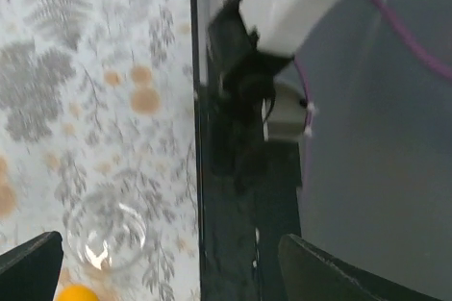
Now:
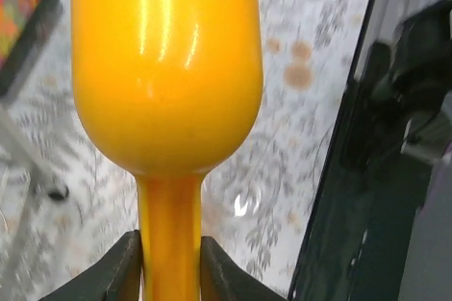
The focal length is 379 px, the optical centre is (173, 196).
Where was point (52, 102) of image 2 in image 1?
out of view
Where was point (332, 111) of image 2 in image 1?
[188, 123]
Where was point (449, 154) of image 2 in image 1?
[309, 126]
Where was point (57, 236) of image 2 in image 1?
out of view
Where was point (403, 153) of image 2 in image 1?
[267, 140]
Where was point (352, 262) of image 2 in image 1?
[253, 264]
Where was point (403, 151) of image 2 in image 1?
[267, 138]
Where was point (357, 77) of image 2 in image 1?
[203, 81]
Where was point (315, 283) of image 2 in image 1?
[225, 299]
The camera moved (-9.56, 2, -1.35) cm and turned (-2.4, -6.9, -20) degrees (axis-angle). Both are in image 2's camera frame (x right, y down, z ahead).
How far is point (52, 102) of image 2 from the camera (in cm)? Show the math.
In image 1: out of view, so can't triangulate
Depth by eye ≈ 46.3 cm
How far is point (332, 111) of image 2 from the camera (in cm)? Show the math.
In image 1: (188, 123)
Lens distortion: small
Corrected for the turn = (188, 123) rotated by (2.4, 6.9, 20) degrees = (261, 123)
Disparity in x = 261 - 332 = -71 px
Pixels from centre = 261 - 173 = 88 px
Depth = (focal length * move right - pixels from centre * move ahead) / disparity = (379 * (-9.56) - 88 * (-1.35)) / (-71) = (-3623.24 - (-118.8)) / (-71) = -3504.44 / (-71) = 49.4 cm
